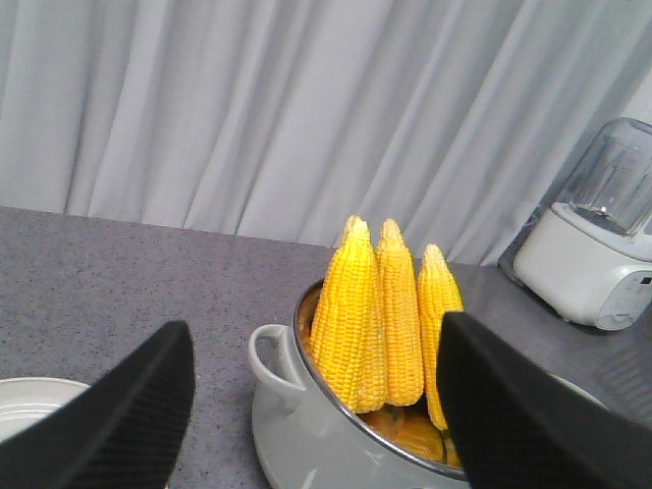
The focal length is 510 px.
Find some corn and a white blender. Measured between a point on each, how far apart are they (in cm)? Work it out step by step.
Corn: pixel (401, 326), depth ≈ 48.9 cm
White blender: pixel (585, 257), depth ≈ 89.4 cm
Gap in the image plane ≈ 39.2 cm
Depth gap = 89.4 - 48.9 = 40.5 cm
Straight-line distance = √(gap in the image plane² + depth gap²) = √(39.2² + 40.5²) = 56.4 cm
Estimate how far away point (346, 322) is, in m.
0.420
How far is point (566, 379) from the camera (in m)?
0.771
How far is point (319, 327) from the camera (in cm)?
42.7
